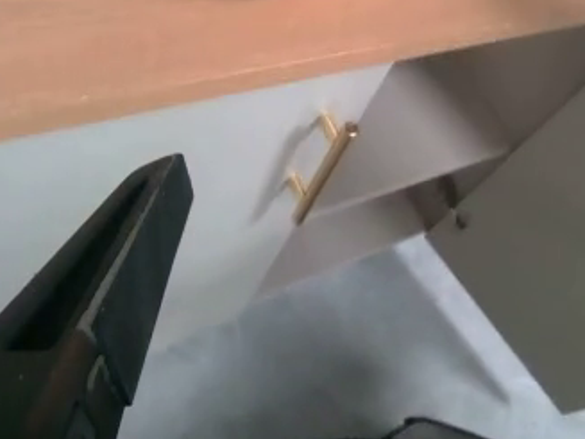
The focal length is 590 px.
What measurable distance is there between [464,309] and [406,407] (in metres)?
0.231

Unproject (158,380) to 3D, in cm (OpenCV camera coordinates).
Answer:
(-19.9, 24.4, 92.8)

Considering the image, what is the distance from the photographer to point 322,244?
93.9 centimetres

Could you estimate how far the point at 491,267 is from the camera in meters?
0.912

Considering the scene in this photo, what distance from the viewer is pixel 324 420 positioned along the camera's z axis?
0.970 metres

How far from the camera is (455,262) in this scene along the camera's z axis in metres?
0.978

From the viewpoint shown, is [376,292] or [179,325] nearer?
[179,325]

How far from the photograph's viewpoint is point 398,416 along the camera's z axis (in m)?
1.004

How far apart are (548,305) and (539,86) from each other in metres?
0.335

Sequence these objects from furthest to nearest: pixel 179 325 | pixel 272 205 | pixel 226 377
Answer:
1. pixel 226 377
2. pixel 179 325
3. pixel 272 205

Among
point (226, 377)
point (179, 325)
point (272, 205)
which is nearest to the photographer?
point (272, 205)

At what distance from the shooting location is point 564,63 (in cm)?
67.0

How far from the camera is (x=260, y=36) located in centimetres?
29.3

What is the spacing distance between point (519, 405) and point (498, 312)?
0.838 feet

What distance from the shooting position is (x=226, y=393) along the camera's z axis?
946 millimetres

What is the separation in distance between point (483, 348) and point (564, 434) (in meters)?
0.228

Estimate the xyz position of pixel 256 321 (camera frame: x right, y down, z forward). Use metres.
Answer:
(-0.056, 0.170, 1.003)

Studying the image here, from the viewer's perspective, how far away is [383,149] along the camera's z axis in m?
0.709

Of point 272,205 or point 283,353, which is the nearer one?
point 272,205

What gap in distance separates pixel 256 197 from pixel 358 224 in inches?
20.09

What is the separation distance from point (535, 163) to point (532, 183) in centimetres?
3.2

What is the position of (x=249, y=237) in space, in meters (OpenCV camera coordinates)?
(-0.039, 0.017, 0.566)
